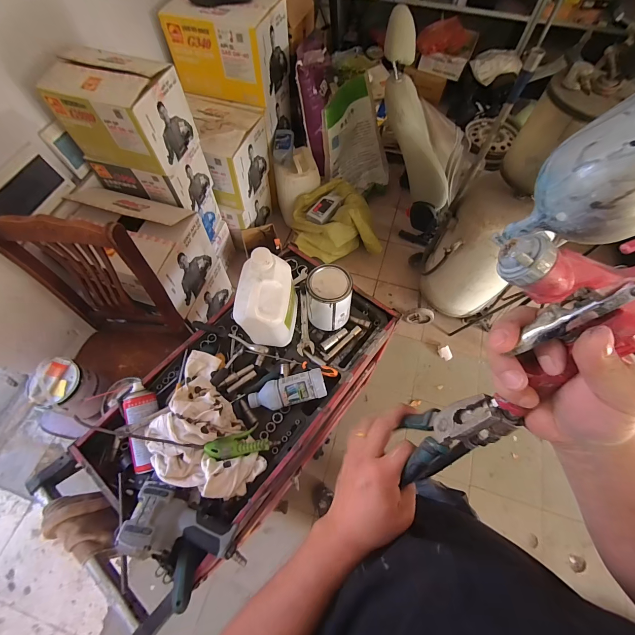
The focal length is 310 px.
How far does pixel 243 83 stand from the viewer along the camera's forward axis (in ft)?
4.820

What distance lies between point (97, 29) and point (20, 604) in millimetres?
2121

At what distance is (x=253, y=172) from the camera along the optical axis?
159.5 centimetres

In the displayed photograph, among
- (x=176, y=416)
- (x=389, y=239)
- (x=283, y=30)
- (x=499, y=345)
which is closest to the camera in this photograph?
(x=499, y=345)

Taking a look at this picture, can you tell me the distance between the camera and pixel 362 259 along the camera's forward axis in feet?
6.120

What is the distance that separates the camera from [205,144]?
1.378m

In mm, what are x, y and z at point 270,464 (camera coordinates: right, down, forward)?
(-101, 316, 665)

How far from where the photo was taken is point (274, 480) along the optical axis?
0.635m

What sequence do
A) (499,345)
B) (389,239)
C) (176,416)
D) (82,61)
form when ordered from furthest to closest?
(389,239)
(82,61)
(176,416)
(499,345)

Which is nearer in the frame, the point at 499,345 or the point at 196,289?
the point at 499,345

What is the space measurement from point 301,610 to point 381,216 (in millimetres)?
2055

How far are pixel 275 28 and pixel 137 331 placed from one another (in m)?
1.464

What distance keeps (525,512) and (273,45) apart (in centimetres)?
230.1

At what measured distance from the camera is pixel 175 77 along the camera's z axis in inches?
40.44

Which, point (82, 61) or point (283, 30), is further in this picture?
point (283, 30)

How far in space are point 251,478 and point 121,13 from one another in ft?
5.663

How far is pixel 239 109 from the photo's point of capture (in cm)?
151.8

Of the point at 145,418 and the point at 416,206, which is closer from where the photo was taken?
the point at 145,418

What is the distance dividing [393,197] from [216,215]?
117.8 centimetres

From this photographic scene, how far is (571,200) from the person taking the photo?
7.37 inches

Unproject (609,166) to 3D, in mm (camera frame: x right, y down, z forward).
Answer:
(162, -84, 172)

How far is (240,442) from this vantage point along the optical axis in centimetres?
64.7

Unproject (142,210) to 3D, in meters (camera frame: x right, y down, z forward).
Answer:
(-0.651, -0.398, 1.157)
